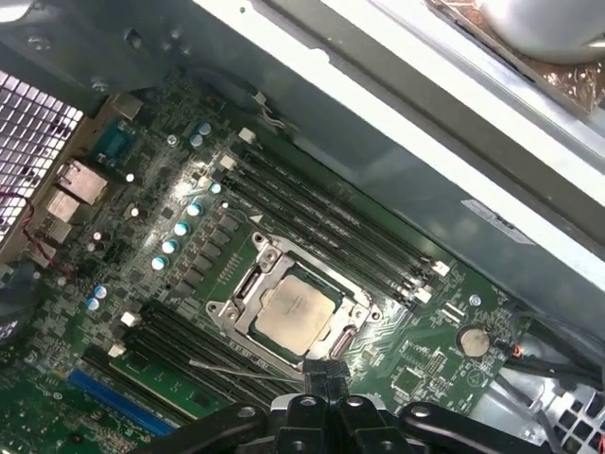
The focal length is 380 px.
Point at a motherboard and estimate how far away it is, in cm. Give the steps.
Location: (217, 260)
Opposite edges: (36, 263), (462, 263)
Size in the image = 462 - 36 = 426 px
Physical size: about 28.1 cm
Depth = focal length * physical size / size in the image = 380 * 28.1 / 426 = 25.1 cm
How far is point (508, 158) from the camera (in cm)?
10.1
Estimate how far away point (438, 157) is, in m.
0.102
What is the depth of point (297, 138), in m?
0.243
